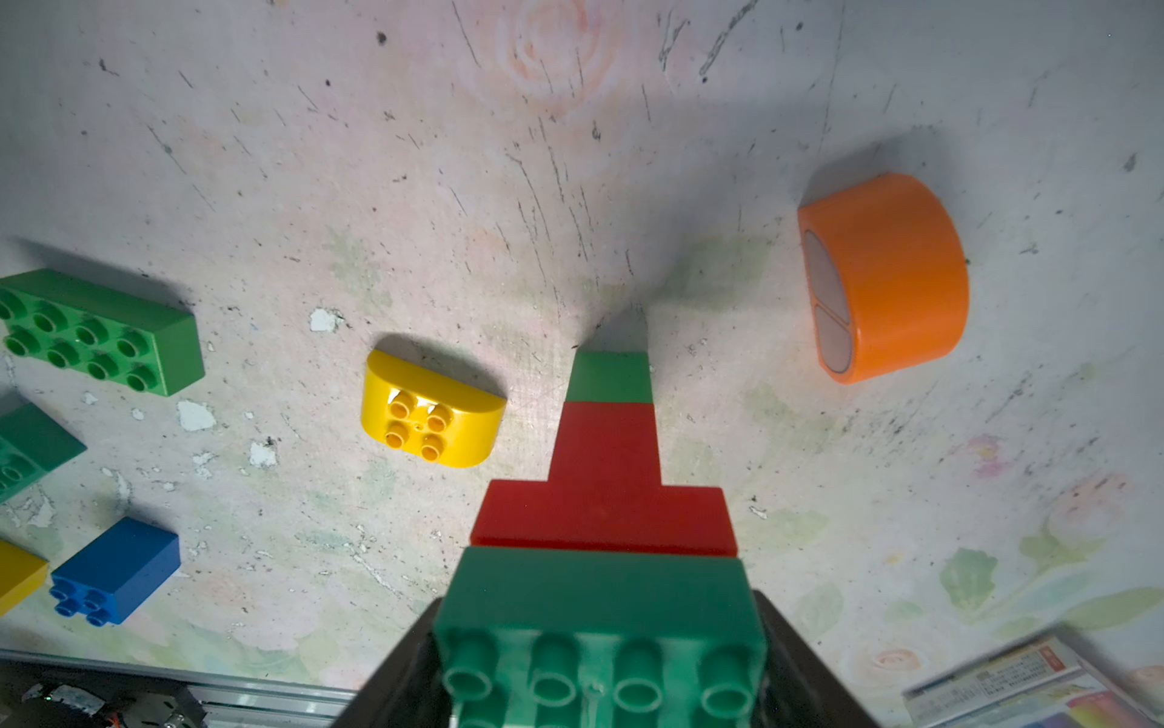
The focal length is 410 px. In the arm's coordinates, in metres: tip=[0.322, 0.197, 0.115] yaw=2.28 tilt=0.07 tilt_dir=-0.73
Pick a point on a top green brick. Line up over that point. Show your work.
Top green brick: at (127, 335)
Spot straight below the gripper: (589, 610)
Offset right in the picture ≈ -0.198 m
Offset up in the picture ≈ 0.024 m
Picture right, in the arm's axes = (cos(yaw), sin(yaw)) = (cos(2.28), sin(2.28)) = (-0.651, 0.759)
Picture up, in the arm's axes = (-sin(yaw), cos(yaw)) = (-0.759, -0.651)
Move = offset right × picture right + offset up × picture up = -0.198 × (-0.651, 0.759) + 0.024 × (-0.759, -0.651) = (0.111, -0.166) m
New position = tip + move = (0.322, 0.197) + (0.111, -0.166) = (0.433, 0.031) m
Length of the move = √(0.111² + (-0.166)²) = 0.200 m
Lined up before the move (within 0.02 m)? 0.200 ≥ 0.02, so no
